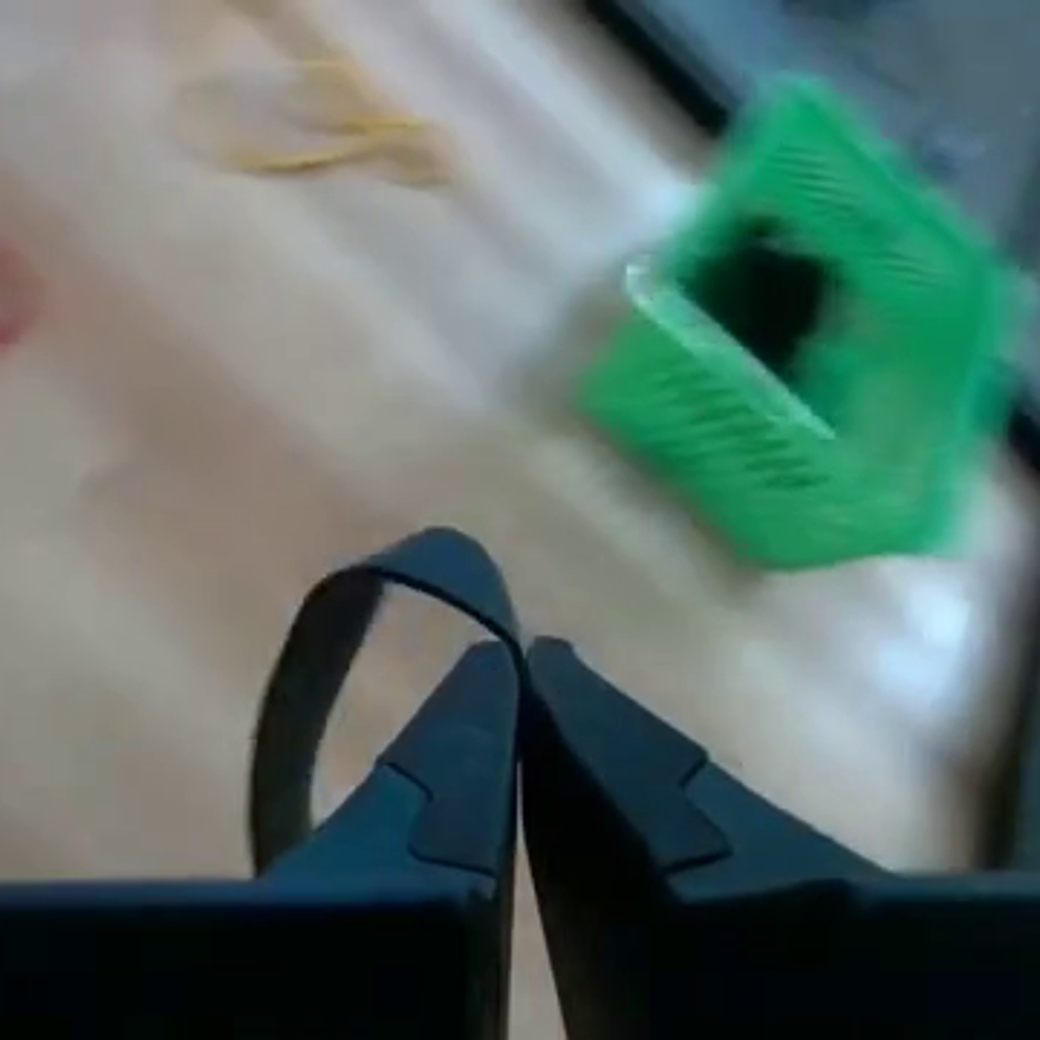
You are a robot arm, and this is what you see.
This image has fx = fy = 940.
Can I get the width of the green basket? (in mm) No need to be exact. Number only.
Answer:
110
